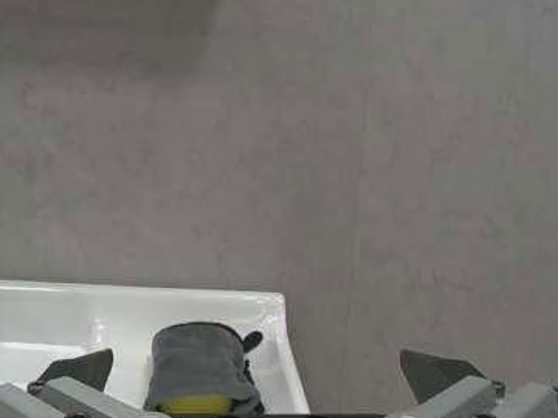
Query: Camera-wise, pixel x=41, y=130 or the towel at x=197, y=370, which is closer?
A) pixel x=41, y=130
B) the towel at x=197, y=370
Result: B
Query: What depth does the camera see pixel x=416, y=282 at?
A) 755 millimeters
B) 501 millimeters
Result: A
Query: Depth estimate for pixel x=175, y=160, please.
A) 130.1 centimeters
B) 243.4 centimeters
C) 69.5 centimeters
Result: C
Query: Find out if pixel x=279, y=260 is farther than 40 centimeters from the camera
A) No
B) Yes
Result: B
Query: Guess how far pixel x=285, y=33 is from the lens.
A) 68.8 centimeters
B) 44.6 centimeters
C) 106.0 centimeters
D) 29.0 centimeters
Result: A
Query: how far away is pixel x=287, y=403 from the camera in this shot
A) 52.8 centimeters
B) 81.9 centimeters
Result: A
